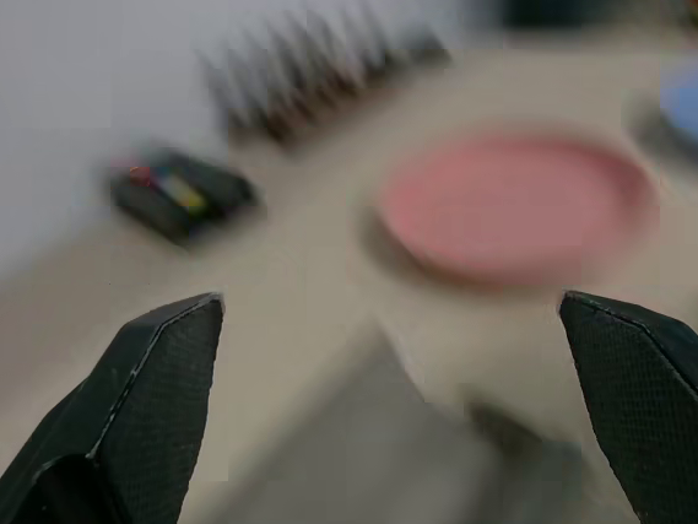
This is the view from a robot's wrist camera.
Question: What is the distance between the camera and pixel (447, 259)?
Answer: 33.0 cm.

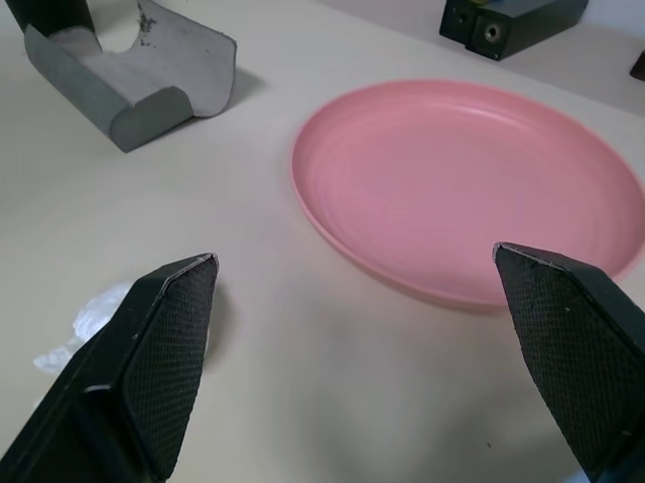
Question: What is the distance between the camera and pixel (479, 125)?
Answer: 30.1 cm.

